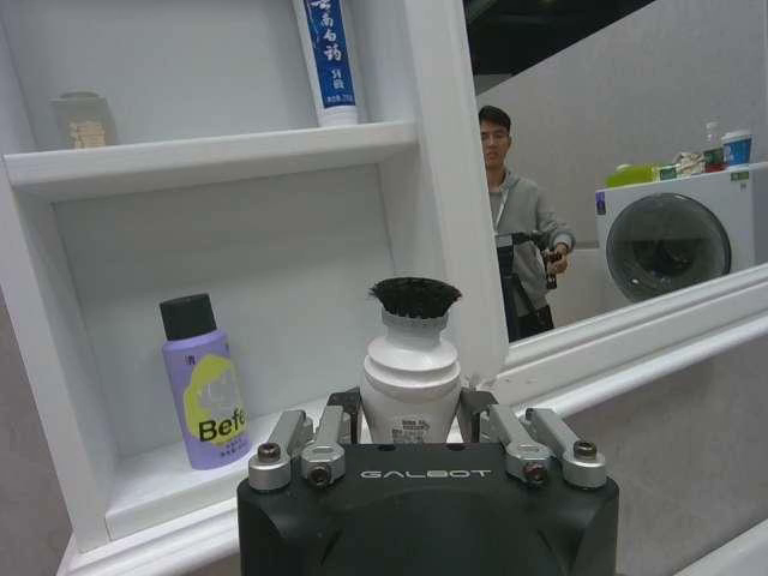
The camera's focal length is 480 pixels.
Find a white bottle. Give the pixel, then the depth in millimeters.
(x=411, y=373), 181 mm
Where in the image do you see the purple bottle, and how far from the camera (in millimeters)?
(x=205, y=384), 328 mm
